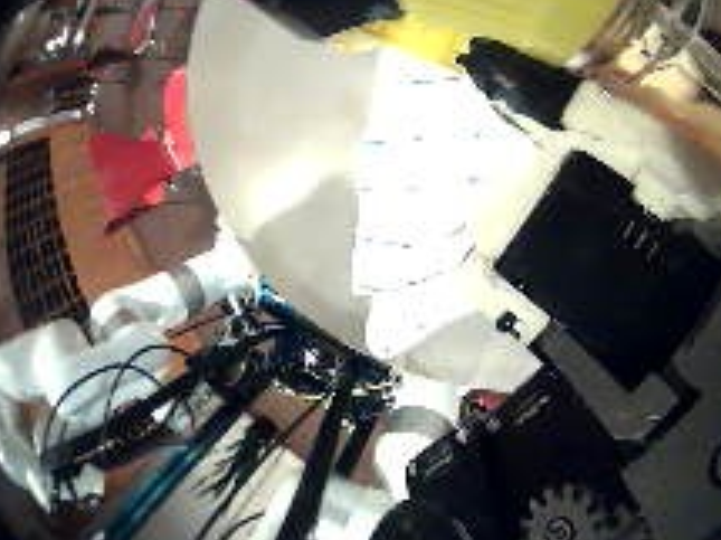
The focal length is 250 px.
Along the camera's viewing axis, pixel 383,239 is 26 cm out.
The Euclidean distance from pixel 383,239 to pixel 457,169 measures 10 cm.
For pixel 310,85 versus pixel 457,169, closer to the camera is pixel 457,169.
Comparing pixel 444,427 and pixel 394,186, the more distant object is pixel 444,427.
Of pixel 219,206 and pixel 451,390, the shallower in depth is pixel 451,390.
